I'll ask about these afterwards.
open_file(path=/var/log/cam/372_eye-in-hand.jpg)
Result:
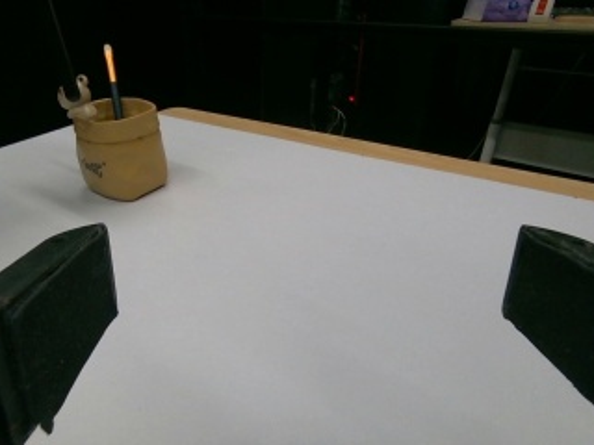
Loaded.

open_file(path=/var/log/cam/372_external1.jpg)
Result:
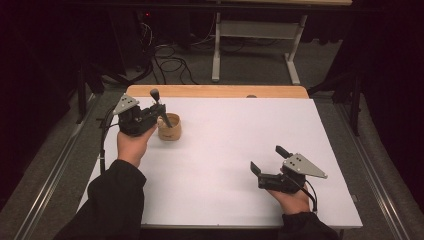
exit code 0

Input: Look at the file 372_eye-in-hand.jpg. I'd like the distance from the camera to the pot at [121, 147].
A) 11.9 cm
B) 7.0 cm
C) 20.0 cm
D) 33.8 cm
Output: D) 33.8 cm
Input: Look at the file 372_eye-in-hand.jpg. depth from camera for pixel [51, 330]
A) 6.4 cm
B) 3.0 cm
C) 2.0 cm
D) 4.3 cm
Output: A) 6.4 cm
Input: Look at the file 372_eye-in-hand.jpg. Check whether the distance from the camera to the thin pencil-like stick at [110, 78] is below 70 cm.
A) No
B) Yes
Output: B) Yes
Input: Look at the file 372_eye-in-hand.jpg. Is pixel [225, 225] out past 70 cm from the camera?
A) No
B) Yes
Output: A) No
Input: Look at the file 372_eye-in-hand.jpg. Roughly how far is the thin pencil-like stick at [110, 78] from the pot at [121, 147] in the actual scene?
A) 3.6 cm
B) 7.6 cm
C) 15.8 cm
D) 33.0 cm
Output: B) 7.6 cm
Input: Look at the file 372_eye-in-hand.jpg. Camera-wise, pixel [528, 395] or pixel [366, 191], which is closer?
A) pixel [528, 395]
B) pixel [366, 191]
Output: A) pixel [528, 395]
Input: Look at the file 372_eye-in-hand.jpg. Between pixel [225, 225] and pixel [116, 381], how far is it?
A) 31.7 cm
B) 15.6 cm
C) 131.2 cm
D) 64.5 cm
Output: B) 15.6 cm
